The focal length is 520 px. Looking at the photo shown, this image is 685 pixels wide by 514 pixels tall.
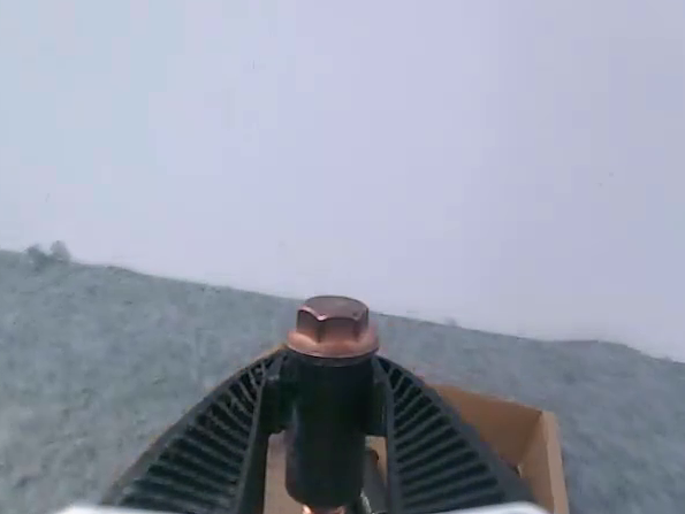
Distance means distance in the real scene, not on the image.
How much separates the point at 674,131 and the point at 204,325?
0.356 m

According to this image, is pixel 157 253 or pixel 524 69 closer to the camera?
pixel 524 69

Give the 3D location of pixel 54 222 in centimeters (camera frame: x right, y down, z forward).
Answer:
(-26.3, -3.2, 48.0)

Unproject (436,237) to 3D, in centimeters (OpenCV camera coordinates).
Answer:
(7.4, -1.5, 40.5)

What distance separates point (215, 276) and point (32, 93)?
0.208 metres

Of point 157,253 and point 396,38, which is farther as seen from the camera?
point 157,253

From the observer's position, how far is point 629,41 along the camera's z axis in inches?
12.28

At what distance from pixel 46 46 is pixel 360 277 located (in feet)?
0.996

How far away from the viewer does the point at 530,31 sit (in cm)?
32.1

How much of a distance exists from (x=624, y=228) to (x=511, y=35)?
158 mm

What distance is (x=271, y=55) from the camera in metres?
0.365

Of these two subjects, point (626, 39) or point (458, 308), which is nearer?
point (626, 39)

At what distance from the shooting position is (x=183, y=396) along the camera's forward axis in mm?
331

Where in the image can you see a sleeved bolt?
(330, 378)

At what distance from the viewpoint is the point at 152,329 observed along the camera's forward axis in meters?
0.400

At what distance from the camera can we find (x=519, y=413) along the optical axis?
0.281m

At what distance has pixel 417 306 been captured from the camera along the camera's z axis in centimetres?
43.7

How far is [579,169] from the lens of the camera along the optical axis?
360 millimetres
